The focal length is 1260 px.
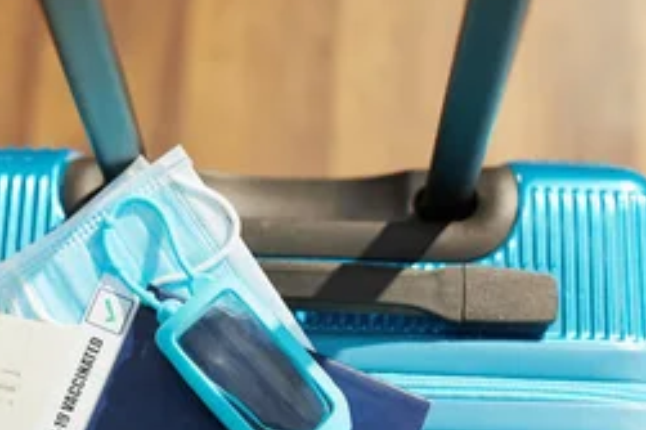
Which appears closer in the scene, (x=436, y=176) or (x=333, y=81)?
(x=436, y=176)

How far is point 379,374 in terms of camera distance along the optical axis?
62cm

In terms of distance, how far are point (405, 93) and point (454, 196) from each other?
0.50 m

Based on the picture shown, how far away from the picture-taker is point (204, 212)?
0.61 m

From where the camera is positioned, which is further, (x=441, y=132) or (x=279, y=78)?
(x=279, y=78)

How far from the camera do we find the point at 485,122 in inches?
22.5

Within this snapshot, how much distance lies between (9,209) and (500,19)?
0.28 metres

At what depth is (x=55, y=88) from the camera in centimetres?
111

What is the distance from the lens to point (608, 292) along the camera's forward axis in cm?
64

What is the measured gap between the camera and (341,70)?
112 cm

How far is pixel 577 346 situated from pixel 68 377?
25 cm

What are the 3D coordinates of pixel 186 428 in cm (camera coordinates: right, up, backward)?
(-6, -10, -58)

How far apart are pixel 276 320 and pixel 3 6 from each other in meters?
0.65

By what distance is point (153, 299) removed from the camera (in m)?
0.59

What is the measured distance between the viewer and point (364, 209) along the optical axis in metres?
0.66

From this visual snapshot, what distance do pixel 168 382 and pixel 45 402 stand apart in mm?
59

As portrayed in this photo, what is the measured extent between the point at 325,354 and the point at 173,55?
0.56 metres

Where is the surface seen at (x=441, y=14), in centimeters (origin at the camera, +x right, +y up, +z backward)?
(11, 18, -114)

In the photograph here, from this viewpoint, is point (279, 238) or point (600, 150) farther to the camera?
point (600, 150)

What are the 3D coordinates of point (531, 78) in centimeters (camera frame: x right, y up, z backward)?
(18, 12, -112)

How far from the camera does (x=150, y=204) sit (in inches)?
23.9
